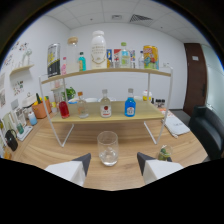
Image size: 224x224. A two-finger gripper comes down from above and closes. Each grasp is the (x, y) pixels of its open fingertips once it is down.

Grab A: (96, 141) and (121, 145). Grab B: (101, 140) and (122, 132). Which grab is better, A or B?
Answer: A

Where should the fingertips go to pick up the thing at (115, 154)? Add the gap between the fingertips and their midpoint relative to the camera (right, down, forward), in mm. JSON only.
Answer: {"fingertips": [[94, 145], [120, 143]], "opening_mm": 85, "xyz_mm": [-14, 102, 266]}

